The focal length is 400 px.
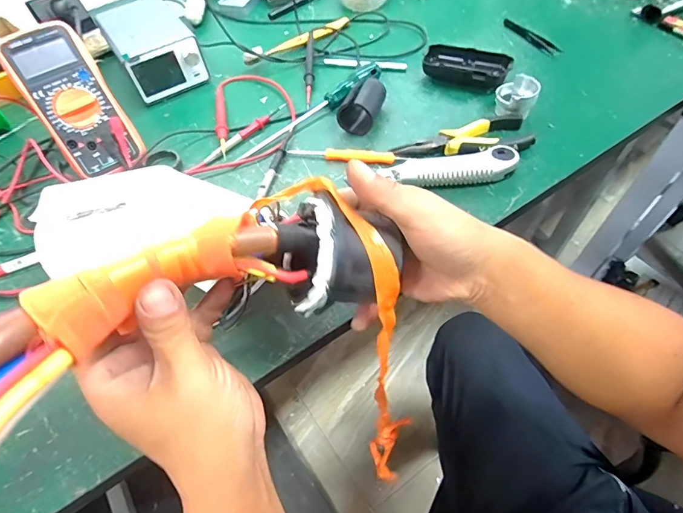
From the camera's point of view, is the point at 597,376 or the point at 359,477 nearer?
the point at 597,376

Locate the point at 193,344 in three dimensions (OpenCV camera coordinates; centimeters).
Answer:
(-7.7, 4.6, 20.9)

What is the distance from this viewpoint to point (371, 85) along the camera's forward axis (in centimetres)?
48.8

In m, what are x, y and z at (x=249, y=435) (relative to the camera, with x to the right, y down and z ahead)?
(-0.051, 0.100, 0.221)

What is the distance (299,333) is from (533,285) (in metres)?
0.188

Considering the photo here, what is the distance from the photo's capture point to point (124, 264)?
191 mm

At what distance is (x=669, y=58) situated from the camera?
557mm

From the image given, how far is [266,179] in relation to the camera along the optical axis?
0.449m

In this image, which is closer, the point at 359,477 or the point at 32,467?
the point at 32,467

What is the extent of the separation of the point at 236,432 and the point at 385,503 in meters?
0.895

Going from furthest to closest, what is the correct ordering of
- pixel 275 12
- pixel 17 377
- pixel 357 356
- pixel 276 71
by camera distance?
pixel 357 356 → pixel 275 12 → pixel 276 71 → pixel 17 377

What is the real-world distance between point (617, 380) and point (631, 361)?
0.75 inches

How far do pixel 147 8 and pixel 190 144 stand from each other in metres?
0.254

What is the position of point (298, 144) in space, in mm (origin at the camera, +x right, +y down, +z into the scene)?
(-53, -135, 494)

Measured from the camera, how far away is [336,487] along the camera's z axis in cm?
95.3

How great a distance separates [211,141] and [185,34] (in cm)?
16.2

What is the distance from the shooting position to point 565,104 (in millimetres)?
504

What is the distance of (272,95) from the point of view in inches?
21.98

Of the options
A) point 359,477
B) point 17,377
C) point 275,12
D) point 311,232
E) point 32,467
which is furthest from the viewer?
point 359,477

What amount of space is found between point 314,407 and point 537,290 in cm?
91.4

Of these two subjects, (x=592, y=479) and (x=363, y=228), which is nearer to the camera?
(x=363, y=228)

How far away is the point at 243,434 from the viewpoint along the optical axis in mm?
216

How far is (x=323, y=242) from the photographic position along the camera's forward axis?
23.3 centimetres
